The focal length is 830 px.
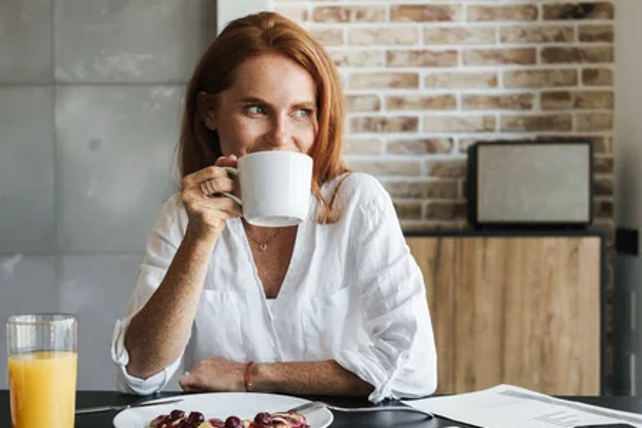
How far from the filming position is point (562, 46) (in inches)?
111

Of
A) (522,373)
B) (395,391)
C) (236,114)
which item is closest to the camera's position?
(395,391)

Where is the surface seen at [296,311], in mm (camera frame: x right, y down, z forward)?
(-46, 181, 1536)

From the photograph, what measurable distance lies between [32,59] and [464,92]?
147 cm

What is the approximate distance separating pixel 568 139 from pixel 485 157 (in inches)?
13.7

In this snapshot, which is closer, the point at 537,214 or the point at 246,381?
the point at 246,381

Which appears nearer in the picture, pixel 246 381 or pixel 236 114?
pixel 246 381

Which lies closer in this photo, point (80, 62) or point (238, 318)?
point (238, 318)

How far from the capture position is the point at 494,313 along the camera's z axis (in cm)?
248

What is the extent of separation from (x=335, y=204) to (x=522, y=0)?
1523mm

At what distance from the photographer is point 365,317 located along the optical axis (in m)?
1.57

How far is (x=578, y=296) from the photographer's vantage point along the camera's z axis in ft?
8.09

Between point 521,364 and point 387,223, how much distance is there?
111cm

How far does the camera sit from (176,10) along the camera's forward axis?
2.83 m

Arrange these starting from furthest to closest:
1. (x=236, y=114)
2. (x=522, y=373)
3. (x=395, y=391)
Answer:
1. (x=522, y=373)
2. (x=236, y=114)
3. (x=395, y=391)

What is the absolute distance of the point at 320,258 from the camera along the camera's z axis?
62.1 inches

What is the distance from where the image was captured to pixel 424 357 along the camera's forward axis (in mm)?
1307

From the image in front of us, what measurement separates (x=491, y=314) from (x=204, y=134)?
1183 mm

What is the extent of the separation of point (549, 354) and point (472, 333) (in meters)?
0.23

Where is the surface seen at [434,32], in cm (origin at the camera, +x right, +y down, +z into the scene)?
(38, -61, 280)

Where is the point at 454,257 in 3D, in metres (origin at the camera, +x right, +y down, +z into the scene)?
(0.40, 0.13, 2.49)

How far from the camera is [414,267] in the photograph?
1.49 m

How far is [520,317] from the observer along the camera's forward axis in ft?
8.13
